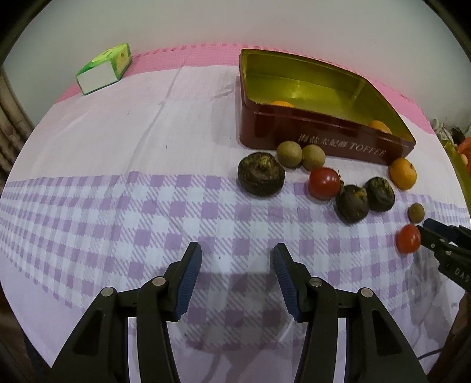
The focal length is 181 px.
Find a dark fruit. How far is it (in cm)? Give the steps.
Position in the image: (260, 173)
Edges: (244, 157), (275, 193)
Size in the image = √((275 - 244)² + (193 - 157)²) = 48 px
Physical size ≈ 3.7 cm
Distance = focal length × physical size / size in the image = 181 × 3.7 / 48 = 14.0 cm
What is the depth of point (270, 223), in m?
0.139
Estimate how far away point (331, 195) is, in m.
0.136
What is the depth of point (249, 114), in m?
0.137
